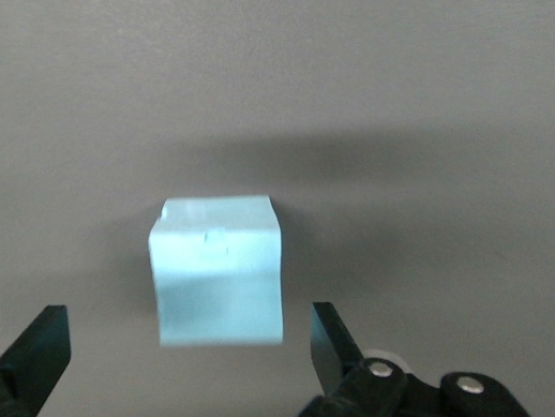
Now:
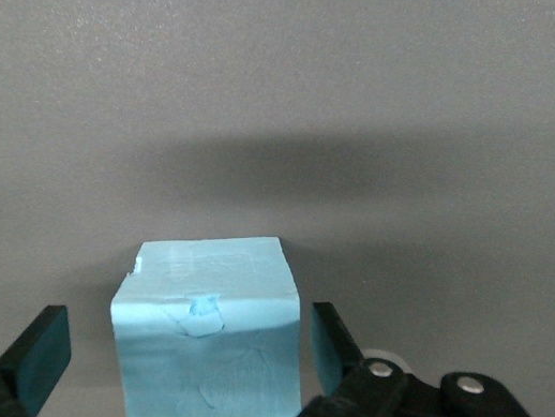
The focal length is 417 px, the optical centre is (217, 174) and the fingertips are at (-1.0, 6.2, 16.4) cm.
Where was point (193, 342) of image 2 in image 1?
[206, 262]
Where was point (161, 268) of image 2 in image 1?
[181, 216]
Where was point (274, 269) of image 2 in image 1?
[264, 216]
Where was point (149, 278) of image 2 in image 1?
[173, 222]
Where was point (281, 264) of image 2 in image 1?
[269, 213]
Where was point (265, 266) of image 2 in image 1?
[257, 214]
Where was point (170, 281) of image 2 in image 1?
[189, 223]
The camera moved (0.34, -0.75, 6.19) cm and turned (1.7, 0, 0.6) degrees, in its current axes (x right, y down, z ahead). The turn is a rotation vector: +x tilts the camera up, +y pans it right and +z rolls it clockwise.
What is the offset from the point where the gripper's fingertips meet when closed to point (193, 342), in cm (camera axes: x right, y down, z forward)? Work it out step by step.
Match in image 1: (206, 262)
Lens distortion: small
Corrected for the turn = (206, 262) rotated by (-1.7, 0, -0.6) degrees = (207, 275)
Shift in y = 275 - 342 = -67 px
Pixels from centre = 275 - 174 = 101 px
Depth = (focal length × move down - pixels from centre × move ahead) / shift = (417 × (-0.75) - 101 × 6.19) / (-67) = (-312.75 - 625.19) / (-67) = -937.94 / (-67) = 14.0 cm
Right of the camera = (x - centre x) × depth / focal length = (193 - 217) × 14.0 / 417 = -0.8 cm
Down from the camera = (y - centre y) × depth / focal length = (342 - 174) × 14.0 / 417 = 5.6 cm
From the fingertips = (right, down, depth) - fingertips = (-0.8, 5.6, 14.0) - (-1.0, 6.2, 16.4) = (0.2, -0.6, -2.4) cm
Between the fingers? yes
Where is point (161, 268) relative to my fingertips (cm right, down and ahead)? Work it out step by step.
Match in image 1: (181, 216)
Lens distortion: small
Corrected for the turn = (181, 216) rotated by (-1.7, 0, -0.6) degrees = (181, 229)
Shift in y = 229 - 268 = -39 px
Pixels from centre = 229 - 174 = 55 px
Depth = (focal length × move down - pixels from centre × move ahead) / shift = (417 × (-0.75) - 55 × 6.19) / (-39) = (-312.75 - 340.45) / (-39) = -653.2 / (-39) = 16.7 cm
Right of the camera = (x - centre x) × depth / focal length = (161 - 217) × 16.7 / 417 = -2.2 cm
Down from the camera = (y - centre y) × depth / focal length = (268 - 174) × 16.7 / 417 = 3.8 cm
From the fingertips = (right, down, depth) - fingertips = (-2.2, 3.8, 16.7) - (-1.0, 6.2, 16.4) = (-1.2, -2.4, 0.3) cm
Between the fingers? no
